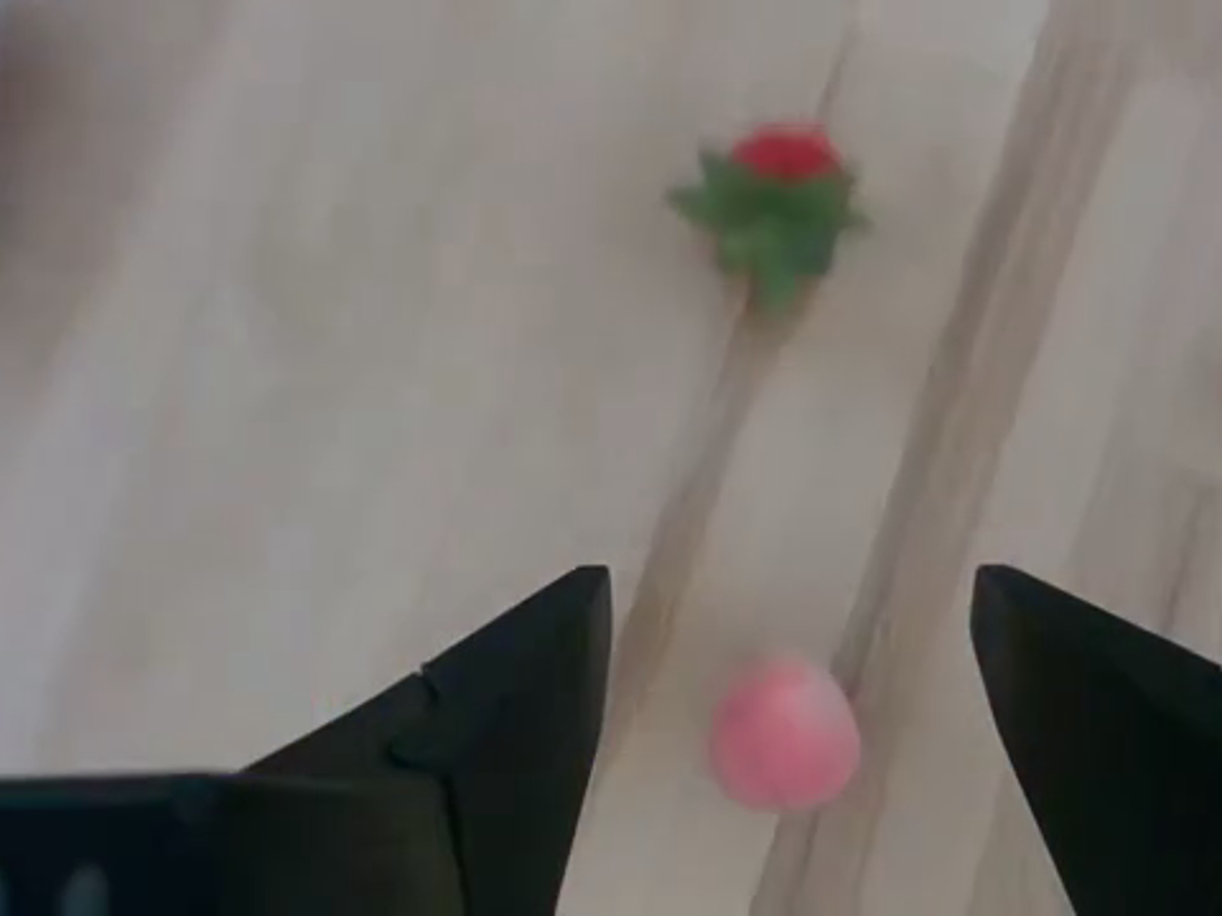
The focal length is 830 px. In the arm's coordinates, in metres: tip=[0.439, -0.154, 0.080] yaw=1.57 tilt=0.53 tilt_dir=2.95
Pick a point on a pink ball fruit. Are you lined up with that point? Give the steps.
Pink ball fruit: at (787, 734)
Where the gripper would land: (730, 606)
Error right in the image ≈ 0.008 m
Error up in the image ≈ -0.024 m
Image right, in the arm's axes = (cos(yaw), sin(yaw)) = (cos(1.57), sin(1.57)) = (0.001, 1.000)
Image up, in the arm's axes = (-sin(yaw), cos(yaw)) = (-1.000, 0.001)
Move = error right × image right + error up × image up = 0.008 × (0.001, 1.000) + (-0.024) × (-1.000, 0.001) = (0.024, 0.008) m
Target = tip + move = (0.439, -0.154) + (0.024, 0.008) = (0.463, -0.146) m
Distance to move = √(0.024² + 0.008²) = 0.025 m
Lined up (within 0.02 m)? 0.025 ≥ 0.02, so no
